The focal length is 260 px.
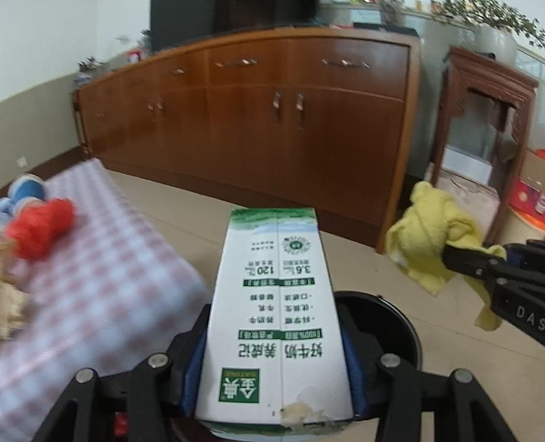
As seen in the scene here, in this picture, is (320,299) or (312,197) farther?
(312,197)

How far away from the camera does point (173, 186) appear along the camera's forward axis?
141.8cm

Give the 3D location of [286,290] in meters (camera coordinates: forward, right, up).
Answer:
(0.108, 0.006, -0.030)

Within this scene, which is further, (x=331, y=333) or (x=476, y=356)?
(x=476, y=356)

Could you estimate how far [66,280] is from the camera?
17.9 centimetres

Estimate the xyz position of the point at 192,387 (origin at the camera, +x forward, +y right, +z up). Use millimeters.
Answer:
(66, -25, -51)

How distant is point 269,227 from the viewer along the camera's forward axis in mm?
147

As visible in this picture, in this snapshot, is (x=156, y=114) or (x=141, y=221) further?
(x=156, y=114)

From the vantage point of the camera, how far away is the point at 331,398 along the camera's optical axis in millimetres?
68

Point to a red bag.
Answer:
[43, 223]

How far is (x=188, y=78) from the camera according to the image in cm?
98.6

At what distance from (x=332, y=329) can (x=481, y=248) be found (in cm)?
12.9

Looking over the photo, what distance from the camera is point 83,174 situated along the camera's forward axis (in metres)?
0.419

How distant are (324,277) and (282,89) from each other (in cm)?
85.4

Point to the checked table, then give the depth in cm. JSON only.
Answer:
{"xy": [119, 278], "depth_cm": 18.3}

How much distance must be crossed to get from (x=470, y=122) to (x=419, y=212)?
110.4cm

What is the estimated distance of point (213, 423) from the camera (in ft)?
0.203

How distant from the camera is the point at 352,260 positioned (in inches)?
34.82

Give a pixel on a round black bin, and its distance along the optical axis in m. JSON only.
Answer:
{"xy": [387, 317], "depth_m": 0.419}

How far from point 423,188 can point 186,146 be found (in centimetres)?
120.2
